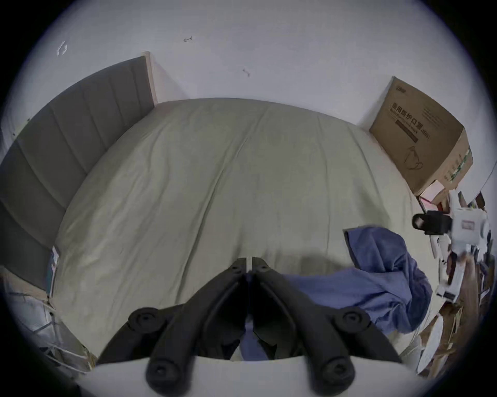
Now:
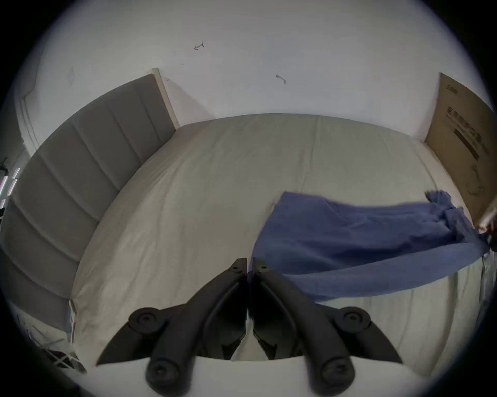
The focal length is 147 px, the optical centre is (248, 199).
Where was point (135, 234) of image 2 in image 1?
[127, 170]
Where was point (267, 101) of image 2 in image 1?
[233, 89]
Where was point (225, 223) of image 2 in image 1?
[195, 156]
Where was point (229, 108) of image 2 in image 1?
[201, 92]
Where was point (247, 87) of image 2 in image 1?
[219, 76]
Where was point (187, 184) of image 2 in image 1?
[168, 138]
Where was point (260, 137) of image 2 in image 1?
[222, 114]
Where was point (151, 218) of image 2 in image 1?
[141, 159]
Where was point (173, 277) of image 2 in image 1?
[159, 186]
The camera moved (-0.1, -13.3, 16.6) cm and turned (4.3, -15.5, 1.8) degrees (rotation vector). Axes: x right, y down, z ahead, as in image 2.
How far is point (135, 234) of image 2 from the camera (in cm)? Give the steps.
Match in image 1: (127, 170)
Lens distortion: too large to triangulate
Estimated depth ~ 27.3 cm
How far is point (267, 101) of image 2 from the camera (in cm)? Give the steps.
Match in image 1: (233, 89)
Lens distortion: too large to triangulate
Estimated depth ~ 57.0 cm
